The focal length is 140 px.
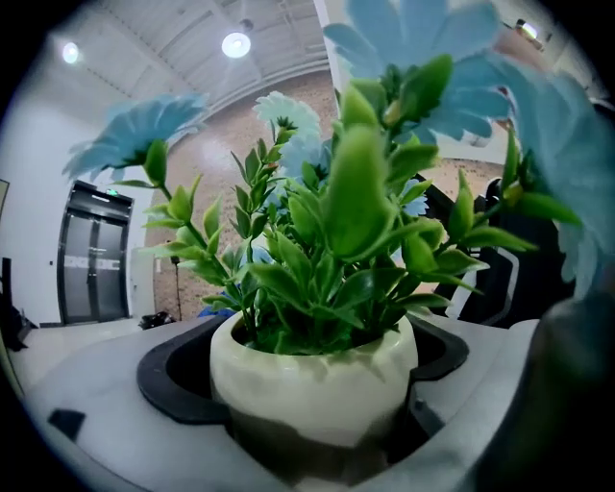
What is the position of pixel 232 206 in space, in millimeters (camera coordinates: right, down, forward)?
(-1188, -578, 1992)

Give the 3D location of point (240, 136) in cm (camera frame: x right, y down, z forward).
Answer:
(-132.5, -202.8, 221.2)

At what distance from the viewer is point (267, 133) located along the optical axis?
2.059 m

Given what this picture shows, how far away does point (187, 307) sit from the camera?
6.526 ft

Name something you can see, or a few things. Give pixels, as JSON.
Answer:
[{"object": "cream flower pot", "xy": [312, 379]}]

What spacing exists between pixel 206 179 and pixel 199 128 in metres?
2.383

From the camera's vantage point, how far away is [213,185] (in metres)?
2.171

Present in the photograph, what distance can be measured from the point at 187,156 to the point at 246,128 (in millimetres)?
1892

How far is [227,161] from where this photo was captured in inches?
85.94

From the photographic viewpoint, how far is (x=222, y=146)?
7.559 feet

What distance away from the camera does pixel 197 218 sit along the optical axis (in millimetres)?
2164

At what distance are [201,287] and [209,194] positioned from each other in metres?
1.579

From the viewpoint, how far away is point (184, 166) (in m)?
2.591

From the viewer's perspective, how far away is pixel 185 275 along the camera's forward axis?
6.810 ft
